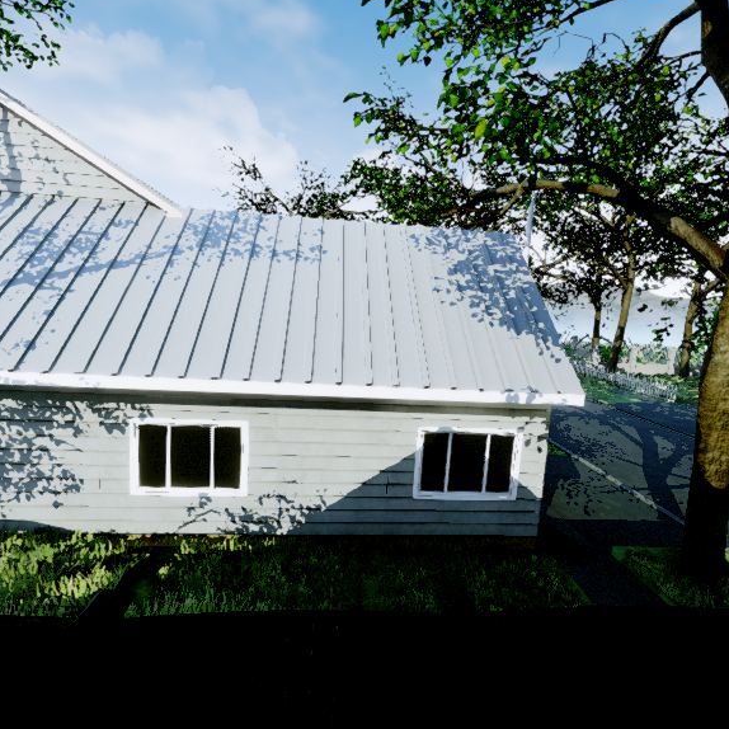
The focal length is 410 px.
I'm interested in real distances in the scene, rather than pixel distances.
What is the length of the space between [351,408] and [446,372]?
1792 millimetres

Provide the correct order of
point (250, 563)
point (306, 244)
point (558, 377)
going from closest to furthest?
point (250, 563), point (558, 377), point (306, 244)

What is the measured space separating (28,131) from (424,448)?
10837 mm

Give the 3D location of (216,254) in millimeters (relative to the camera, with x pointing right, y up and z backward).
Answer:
(-3080, 2300, -8380)

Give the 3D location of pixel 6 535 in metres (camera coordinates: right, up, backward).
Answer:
(-6.15, -2.93, -7.07)

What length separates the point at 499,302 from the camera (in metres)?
8.40

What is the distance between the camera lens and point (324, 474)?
292 inches

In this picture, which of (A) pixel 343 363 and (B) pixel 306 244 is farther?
(B) pixel 306 244

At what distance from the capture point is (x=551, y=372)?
23.9ft

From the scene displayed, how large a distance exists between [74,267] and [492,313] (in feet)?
26.7

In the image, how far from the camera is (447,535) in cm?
785

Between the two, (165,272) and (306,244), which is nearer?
(165,272)

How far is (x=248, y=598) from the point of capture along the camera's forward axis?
6.12 meters

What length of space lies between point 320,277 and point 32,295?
515cm

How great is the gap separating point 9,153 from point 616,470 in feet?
59.8

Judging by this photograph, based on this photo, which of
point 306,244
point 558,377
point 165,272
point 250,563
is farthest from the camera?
point 306,244

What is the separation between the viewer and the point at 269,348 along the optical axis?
276 inches

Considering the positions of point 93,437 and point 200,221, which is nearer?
point 93,437

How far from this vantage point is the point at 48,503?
7.03m

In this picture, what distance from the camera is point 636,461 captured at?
1396 cm

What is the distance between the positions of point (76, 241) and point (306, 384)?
585 centimetres

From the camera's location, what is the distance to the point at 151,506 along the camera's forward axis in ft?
23.6

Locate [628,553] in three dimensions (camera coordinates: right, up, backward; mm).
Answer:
(5309, -3783, -8333)
